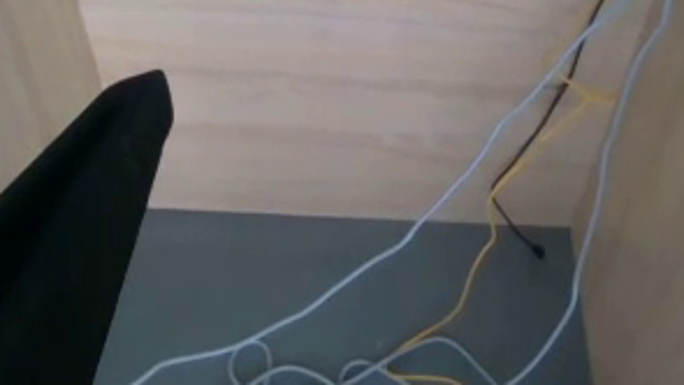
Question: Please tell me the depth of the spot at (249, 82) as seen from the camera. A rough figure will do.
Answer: 113 centimetres.

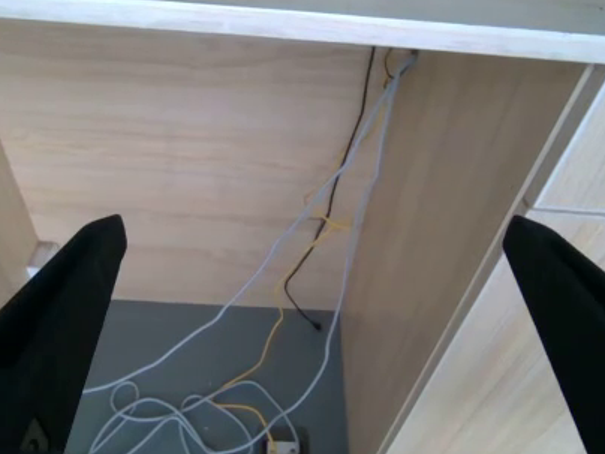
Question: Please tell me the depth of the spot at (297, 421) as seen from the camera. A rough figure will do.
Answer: 114 centimetres.

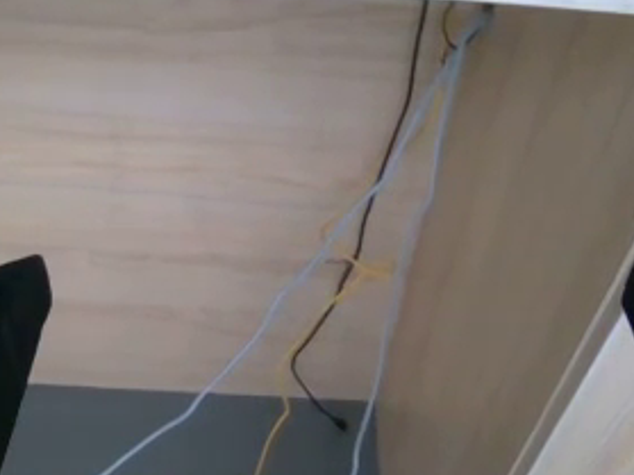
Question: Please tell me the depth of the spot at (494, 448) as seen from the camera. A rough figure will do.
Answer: 68 centimetres.

